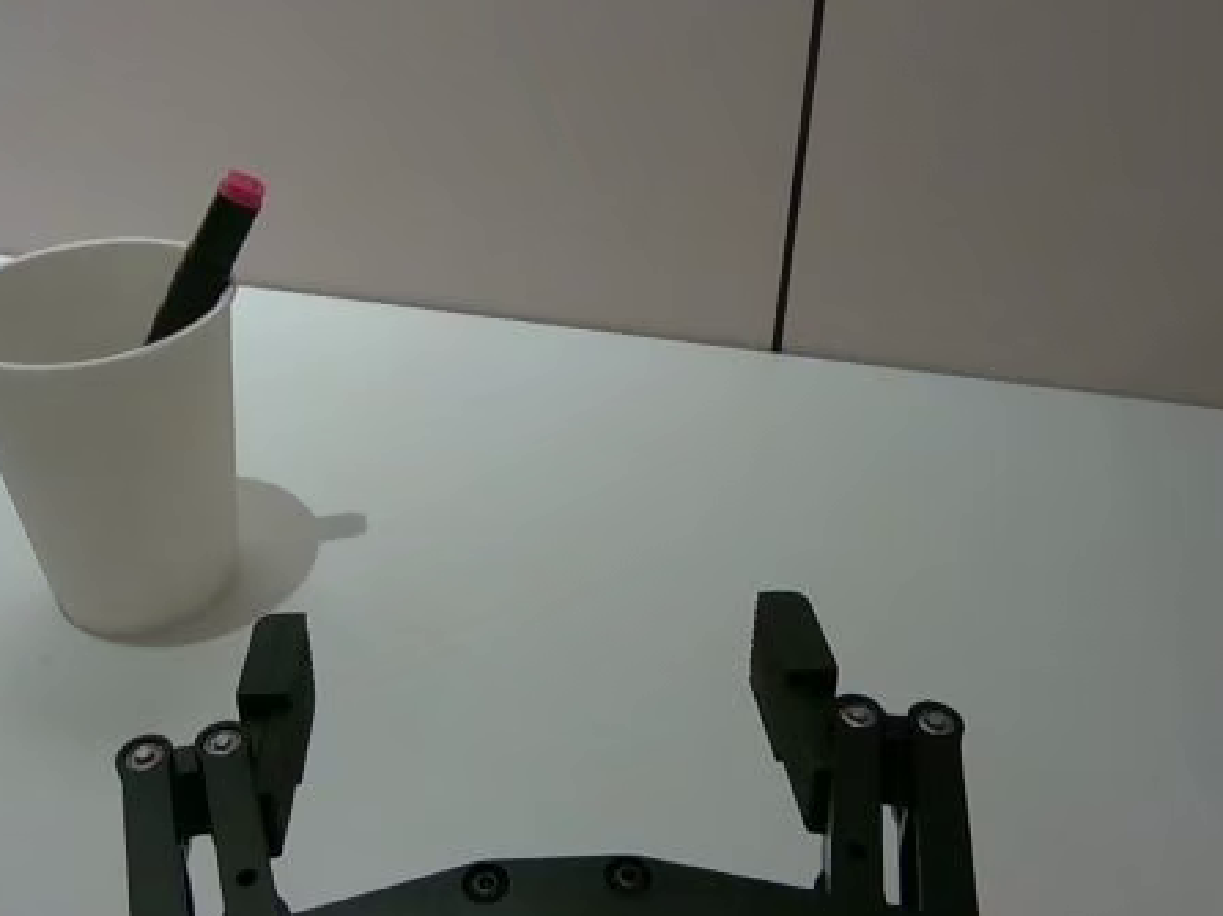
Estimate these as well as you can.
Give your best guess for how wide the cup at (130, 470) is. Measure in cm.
7.1

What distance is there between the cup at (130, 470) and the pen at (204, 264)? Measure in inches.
2.5

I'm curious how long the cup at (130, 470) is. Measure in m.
0.128

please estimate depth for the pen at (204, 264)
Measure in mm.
325

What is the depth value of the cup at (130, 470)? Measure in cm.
31.4

